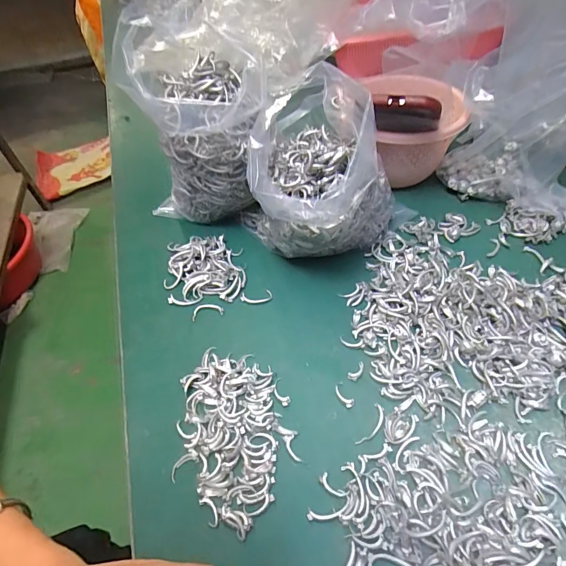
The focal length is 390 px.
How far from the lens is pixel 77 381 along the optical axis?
3.757ft

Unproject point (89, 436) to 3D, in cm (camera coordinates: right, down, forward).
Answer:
(-51.0, 40.3, 102.9)

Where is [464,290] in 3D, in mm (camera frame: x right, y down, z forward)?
(164, 7, 353)

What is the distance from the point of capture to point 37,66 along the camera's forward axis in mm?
2285

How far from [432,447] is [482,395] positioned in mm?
59

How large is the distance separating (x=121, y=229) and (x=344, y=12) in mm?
457

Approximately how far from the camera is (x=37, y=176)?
180.8 cm

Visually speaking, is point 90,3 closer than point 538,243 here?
No

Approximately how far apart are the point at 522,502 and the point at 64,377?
48.11 inches

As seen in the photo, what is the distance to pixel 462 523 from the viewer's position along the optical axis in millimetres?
241

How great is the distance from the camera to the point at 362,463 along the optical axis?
0.901 feet

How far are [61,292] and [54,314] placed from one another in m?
0.09

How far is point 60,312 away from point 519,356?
138.5 centimetres

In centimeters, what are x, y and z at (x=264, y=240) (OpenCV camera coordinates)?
(-2.1, -4.7, 43.2)

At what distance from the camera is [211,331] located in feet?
1.18

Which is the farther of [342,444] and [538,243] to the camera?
[538,243]

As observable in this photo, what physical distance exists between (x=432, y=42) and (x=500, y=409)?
0.49 m

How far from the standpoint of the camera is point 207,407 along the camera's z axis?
0.31 meters

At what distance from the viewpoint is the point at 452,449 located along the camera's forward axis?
0.28 m

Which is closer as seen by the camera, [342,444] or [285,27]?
[342,444]

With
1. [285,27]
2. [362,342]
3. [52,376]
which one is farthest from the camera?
[52,376]

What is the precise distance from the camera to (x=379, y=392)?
30.9 cm

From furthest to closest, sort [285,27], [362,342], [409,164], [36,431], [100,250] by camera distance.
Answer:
[100,250] → [36,431] → [285,27] → [409,164] → [362,342]
